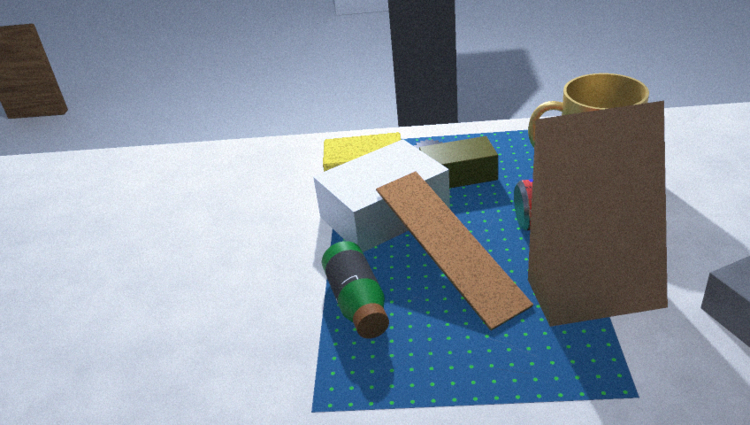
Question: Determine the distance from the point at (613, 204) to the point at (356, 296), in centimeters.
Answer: Approx. 23.7cm.

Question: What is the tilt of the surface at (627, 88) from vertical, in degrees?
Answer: Approx. 0 degrees.

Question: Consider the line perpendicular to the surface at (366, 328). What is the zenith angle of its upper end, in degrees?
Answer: Approx. 90 degrees.

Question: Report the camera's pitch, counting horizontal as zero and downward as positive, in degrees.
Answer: Approx. 36 degrees.

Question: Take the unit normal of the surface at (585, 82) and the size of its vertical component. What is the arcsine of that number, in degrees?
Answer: Approx. 0 degrees.

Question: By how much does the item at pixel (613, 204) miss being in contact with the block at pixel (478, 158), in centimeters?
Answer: Approx. 17.6cm.

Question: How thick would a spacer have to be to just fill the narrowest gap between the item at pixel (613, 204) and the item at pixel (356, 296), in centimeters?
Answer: Approx. 14.2cm.

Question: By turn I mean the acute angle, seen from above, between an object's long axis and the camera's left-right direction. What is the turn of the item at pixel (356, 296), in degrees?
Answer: Approx. 72 degrees.

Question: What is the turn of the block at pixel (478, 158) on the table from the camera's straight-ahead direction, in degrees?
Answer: Approx. 84 degrees.

